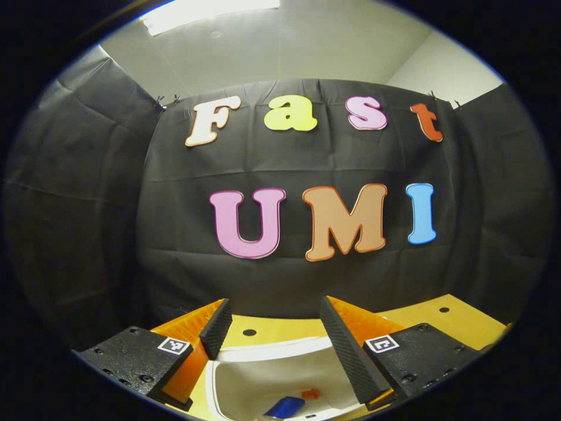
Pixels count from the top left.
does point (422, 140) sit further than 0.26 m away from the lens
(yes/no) yes
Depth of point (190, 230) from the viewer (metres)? approx. 0.706 m
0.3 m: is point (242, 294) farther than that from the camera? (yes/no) yes
